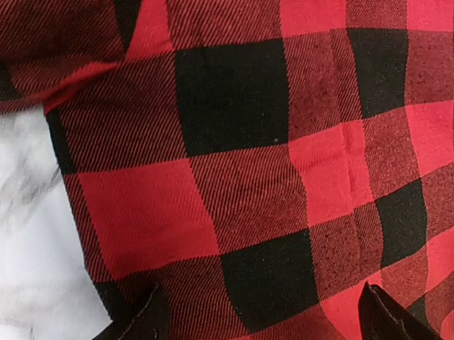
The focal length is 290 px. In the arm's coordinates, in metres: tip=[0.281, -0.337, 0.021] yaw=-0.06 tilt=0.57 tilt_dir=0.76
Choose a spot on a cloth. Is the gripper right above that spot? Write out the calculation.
Cloth: at (288, 120)
Spot straight below the gripper: (250, 290)
Gap right in the image: about 0.015 m
Gap up in the image: about 0.064 m
Image right, in the arm's axes = (cos(yaw), sin(yaw)) = (cos(-0.06), sin(-0.06)) = (0.998, -0.060)
Image up, in the arm's axes = (-sin(yaw), cos(yaw)) = (0.060, 0.998)
Move = gap right * image right + gap up * image up = 0.015 * (0.998, -0.060) + 0.064 * (0.060, 0.998) = (0.019, 0.063) m
Goal = tip + move = (0.281, -0.337) + (0.019, 0.063) = (0.300, -0.274) m
Distance to move = sqrt(0.019^2 + 0.063^2) = 0.066 m
Lined up (within 0.02 m)? 0.066 >= 0.02, so no
